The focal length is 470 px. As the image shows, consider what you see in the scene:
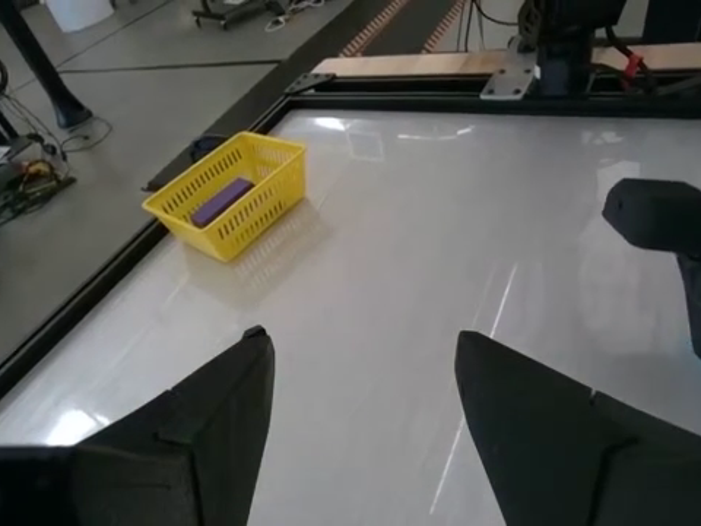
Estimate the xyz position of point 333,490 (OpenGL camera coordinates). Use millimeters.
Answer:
(-11, -142, -292)

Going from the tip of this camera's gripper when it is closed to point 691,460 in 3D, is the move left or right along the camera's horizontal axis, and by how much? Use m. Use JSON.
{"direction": "right", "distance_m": 0.030}

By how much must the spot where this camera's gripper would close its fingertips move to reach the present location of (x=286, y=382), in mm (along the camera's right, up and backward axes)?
(-53, -71, -248)

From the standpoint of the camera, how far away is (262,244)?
486mm

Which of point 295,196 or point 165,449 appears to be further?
point 295,196

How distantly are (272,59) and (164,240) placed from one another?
310.5 cm

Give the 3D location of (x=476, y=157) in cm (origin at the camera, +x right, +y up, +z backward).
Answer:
(13.4, 11.3, -51.3)

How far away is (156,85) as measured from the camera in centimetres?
347.8

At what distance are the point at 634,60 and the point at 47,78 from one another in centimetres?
361.8

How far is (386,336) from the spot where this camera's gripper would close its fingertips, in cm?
26.3

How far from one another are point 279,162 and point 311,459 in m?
0.334

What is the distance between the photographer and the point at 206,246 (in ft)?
1.518

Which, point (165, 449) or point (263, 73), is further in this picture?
point (263, 73)

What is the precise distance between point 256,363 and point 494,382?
4.4 cm

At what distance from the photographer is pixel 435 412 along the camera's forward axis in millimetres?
316

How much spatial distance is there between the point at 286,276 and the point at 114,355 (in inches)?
6.75

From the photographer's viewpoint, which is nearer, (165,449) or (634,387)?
(165,449)

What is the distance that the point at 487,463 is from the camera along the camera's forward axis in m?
0.092

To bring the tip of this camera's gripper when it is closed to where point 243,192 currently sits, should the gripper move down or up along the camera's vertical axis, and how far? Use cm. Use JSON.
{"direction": "up", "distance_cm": 9.8}

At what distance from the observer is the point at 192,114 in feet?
9.604

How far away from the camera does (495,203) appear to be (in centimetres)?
45.4

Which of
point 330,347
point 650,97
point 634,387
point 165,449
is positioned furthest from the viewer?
point 650,97

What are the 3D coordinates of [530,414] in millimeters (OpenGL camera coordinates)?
(28, -24, -76)

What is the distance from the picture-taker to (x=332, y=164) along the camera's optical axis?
0.568 meters

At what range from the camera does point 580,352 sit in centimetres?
32.6

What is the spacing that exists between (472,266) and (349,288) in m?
0.105

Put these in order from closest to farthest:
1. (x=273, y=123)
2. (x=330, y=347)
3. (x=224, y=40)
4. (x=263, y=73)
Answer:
(x=330, y=347) < (x=273, y=123) < (x=263, y=73) < (x=224, y=40)
